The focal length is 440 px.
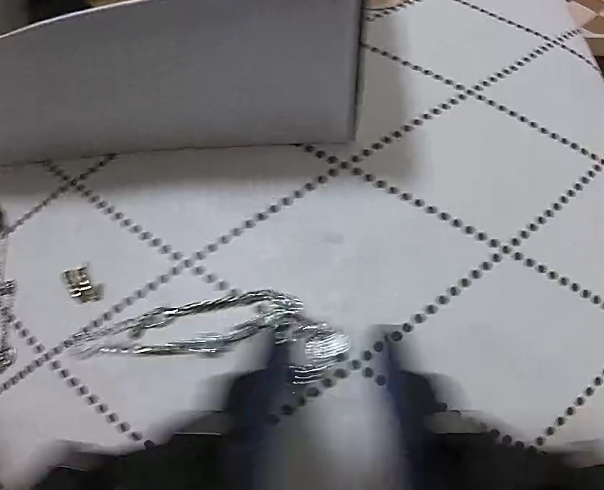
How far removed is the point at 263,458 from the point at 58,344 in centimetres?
8.1

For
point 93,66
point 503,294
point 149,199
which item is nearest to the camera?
point 93,66

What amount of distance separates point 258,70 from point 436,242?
0.078m

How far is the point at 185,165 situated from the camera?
0.157 m

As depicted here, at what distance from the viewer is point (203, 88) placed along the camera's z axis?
125mm

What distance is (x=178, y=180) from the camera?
0.155 metres

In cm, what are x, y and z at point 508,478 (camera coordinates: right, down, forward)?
(3.9, 4.6, 6.9)

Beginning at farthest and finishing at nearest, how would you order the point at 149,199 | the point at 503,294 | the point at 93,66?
the point at 149,199 → the point at 503,294 → the point at 93,66

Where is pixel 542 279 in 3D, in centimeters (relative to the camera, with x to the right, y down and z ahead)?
(8.1, 1.3, 13.3)

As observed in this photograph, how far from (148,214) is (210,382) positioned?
0.063 metres

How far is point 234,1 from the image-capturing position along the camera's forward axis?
0.308 feet

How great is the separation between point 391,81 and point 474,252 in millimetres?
77

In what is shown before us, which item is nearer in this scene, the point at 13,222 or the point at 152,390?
the point at 152,390

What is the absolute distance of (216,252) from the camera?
144 mm

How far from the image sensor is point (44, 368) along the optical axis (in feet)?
0.436

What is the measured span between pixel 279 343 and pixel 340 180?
59 mm

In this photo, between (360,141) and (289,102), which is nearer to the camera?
(289,102)

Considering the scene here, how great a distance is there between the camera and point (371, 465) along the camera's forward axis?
117 millimetres

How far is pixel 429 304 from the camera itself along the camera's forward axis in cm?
13.3

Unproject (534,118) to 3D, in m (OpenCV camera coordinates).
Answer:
(0.094, -0.051, 0.156)

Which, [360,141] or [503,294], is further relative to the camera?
[360,141]

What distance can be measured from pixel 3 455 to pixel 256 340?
110mm

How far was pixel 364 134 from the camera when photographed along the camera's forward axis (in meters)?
0.156
